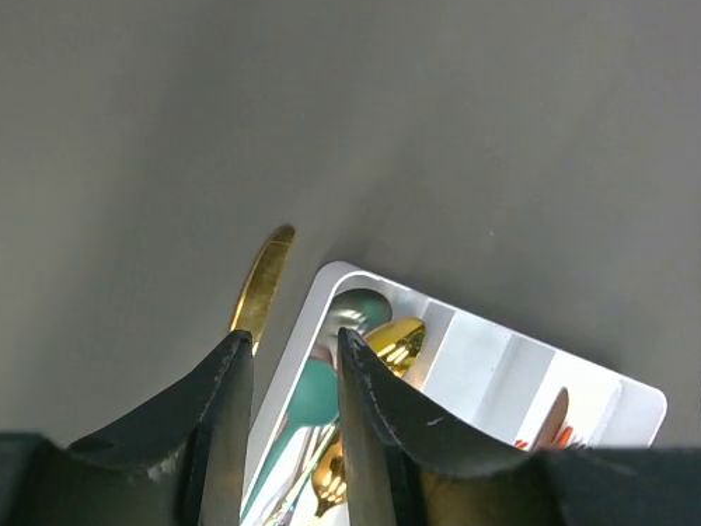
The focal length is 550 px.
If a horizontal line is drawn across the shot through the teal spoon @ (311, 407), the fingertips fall above it.
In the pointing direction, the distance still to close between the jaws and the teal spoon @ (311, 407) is 7.2 centimetres.
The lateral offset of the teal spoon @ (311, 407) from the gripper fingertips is 1.2 centimetres right.
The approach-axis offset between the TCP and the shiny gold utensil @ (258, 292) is 12.3 centimetres.
